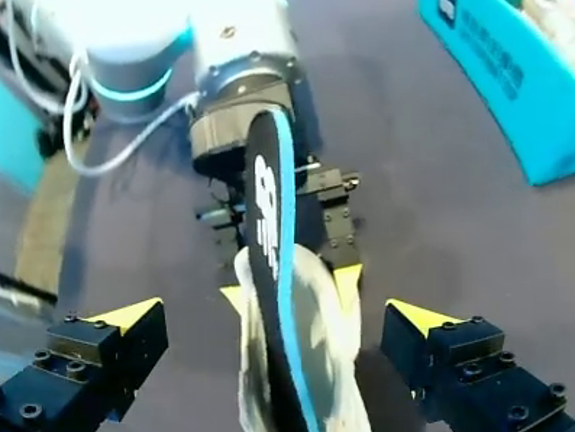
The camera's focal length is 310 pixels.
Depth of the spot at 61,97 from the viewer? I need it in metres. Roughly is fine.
Approximately 1.85 metres.
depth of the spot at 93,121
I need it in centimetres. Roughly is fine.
Approximately 176 centimetres.
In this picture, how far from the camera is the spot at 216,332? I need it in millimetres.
Approximately 284 millimetres.
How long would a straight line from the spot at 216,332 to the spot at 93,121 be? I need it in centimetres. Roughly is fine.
Approximately 211 centimetres.
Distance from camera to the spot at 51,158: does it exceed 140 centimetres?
Yep.
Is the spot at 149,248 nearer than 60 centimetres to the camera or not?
Yep.
